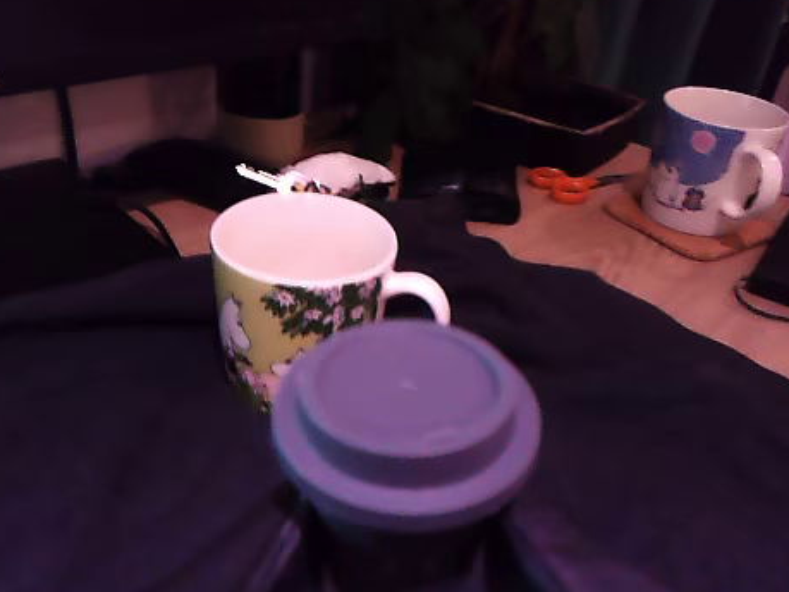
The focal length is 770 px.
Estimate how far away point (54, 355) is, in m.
0.361
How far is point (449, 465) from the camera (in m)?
0.091
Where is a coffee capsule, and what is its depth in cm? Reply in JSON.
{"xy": [404, 427], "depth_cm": 9.4}
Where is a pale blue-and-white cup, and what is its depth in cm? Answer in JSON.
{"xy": [710, 160], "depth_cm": 51.0}
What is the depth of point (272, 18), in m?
0.466
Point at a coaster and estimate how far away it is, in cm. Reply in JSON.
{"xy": [671, 228], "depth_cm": 54.6}
